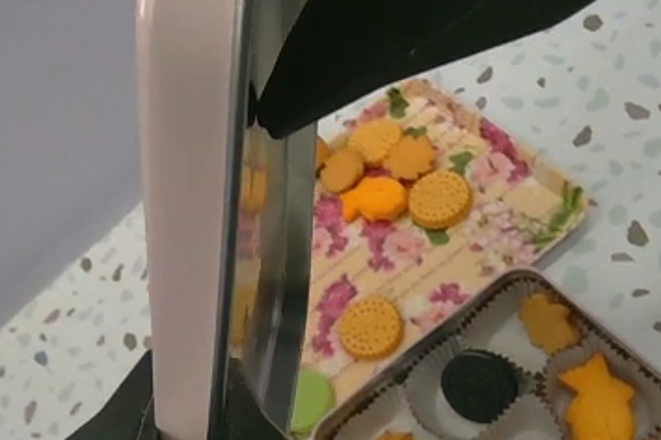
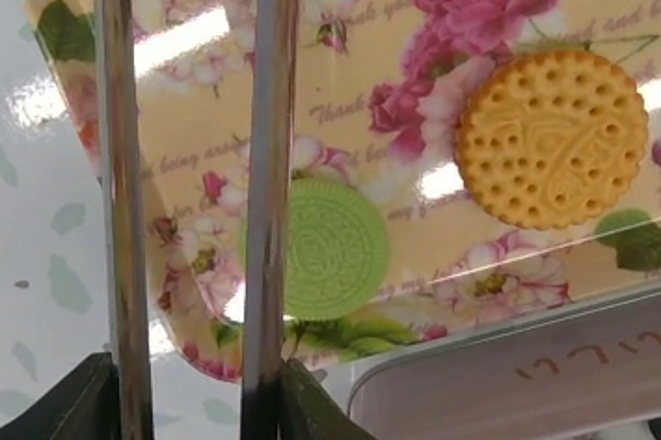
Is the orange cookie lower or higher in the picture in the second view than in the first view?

higher

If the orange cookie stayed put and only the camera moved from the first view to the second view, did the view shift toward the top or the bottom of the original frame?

the bottom

